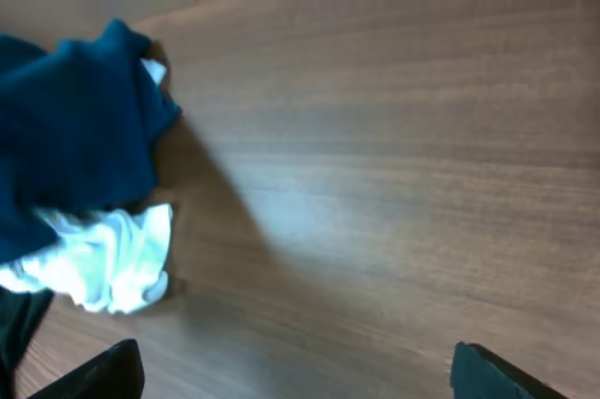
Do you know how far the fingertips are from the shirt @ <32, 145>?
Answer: 0.379 m
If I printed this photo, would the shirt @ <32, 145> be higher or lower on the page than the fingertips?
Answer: higher
